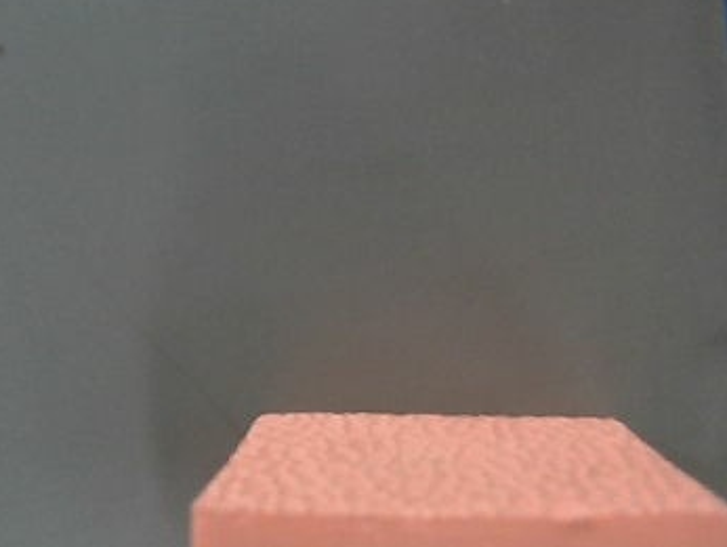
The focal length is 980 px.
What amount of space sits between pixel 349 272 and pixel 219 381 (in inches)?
1.13

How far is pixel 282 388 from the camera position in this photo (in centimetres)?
16.4

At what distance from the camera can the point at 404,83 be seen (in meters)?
0.163

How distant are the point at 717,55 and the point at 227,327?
9.2 centimetres

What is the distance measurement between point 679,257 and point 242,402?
77 millimetres

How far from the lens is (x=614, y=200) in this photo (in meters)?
0.162

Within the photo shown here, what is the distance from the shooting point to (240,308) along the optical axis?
0.164 metres

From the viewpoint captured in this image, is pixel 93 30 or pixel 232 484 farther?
pixel 93 30

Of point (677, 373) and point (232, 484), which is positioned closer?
point (232, 484)

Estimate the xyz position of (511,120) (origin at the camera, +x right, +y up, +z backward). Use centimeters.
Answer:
(2.4, 2.5, -16.3)

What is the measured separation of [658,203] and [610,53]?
2.5cm

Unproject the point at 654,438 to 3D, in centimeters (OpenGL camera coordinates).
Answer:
(4.9, -2.8, -16.3)

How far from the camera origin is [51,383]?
16.5 cm

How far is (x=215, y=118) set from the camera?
164mm

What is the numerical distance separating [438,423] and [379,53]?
6.1 cm

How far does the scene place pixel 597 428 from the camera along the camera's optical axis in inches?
6.16

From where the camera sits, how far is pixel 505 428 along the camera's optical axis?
155mm

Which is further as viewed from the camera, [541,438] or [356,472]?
[541,438]

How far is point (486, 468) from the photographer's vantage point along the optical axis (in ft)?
0.417

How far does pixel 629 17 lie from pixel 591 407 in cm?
6.4

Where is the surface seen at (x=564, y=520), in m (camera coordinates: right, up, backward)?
(0.022, -0.027, -0.105)
